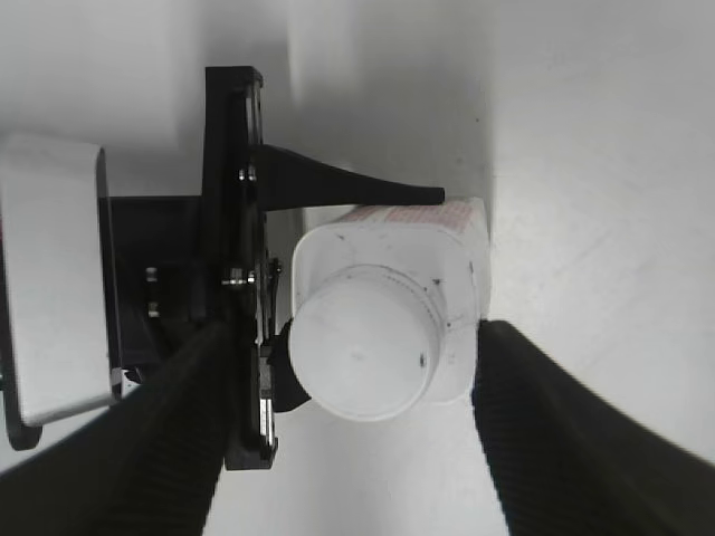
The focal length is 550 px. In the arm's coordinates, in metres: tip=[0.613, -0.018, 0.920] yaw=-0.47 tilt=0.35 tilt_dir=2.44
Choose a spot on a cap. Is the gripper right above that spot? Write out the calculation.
Cap: pixel (360, 348)
Spot straight below the gripper: (372, 333)
Gap right in the picture ~ -0.002 m
Gap up in the picture ~ -0.004 m
Picture right, in the arm's axes = (cos(yaw), sin(yaw)) = (cos(-0.47), sin(-0.47)) = (0.892, -0.453)
Picture up, in the arm's axes = (-sin(yaw), cos(yaw)) = (0.453, 0.892)
Move = gap right * picture right + gap up * picture up = -0.002 * (0.892, -0.453) + (-0.004) * (0.453, 0.892) = (-0.004, -0.003) m
Goal = tip + move = (0.613, -0.018) + (-0.004, -0.003) = (0.609, -0.021) m
Distance to move = sqrt((-0.004)**2 + (-0.003)**2) = 0.005 m
Lined up (within 0.02 m)? 0.005 < 0.02, so yes
